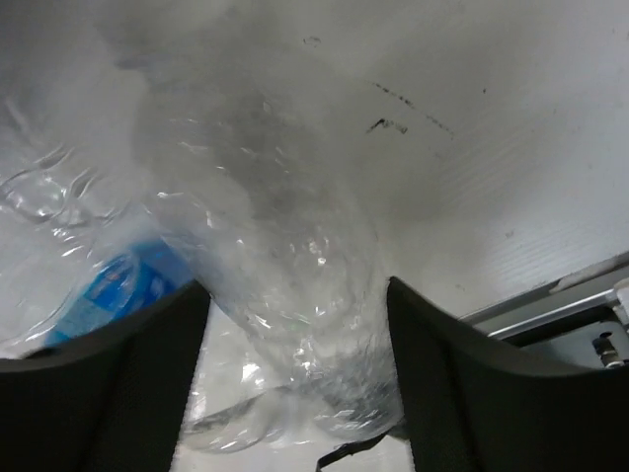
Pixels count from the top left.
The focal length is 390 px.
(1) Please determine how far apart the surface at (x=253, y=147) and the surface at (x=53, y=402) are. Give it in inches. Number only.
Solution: 4.4
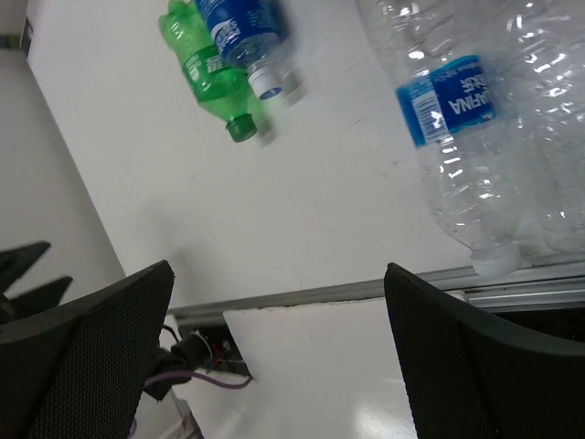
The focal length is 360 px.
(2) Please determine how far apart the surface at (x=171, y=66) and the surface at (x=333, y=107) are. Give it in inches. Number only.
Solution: 10.7
